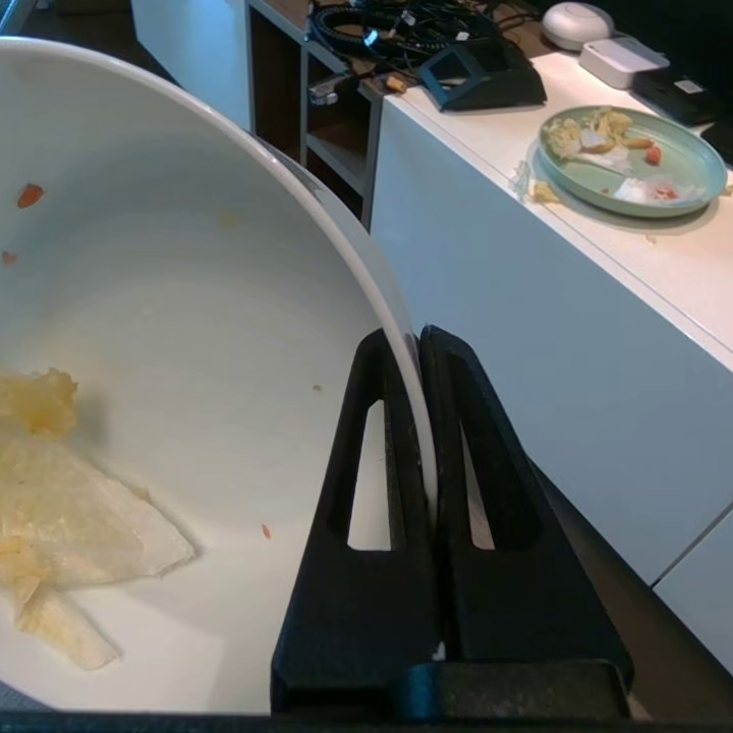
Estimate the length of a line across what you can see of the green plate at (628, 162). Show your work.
True span ~ 19.7 cm
Edge pixels: (539, 128), (717, 197)
Span in pixels = sqrt((717 - 539)**2 + (197 - 128)**2) = 191 px
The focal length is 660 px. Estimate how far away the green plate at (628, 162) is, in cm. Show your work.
Distance = focal length * true span / span in pixels = 660 * 19.7 / 191 = 68.1 cm
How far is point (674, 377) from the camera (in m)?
0.591
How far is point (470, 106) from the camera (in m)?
0.773
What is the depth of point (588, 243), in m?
0.635
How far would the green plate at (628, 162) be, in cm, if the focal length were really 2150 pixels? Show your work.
Distance = focal length * true span / span in pixels = 2150 * 19.7 / 191 = 221.8 cm
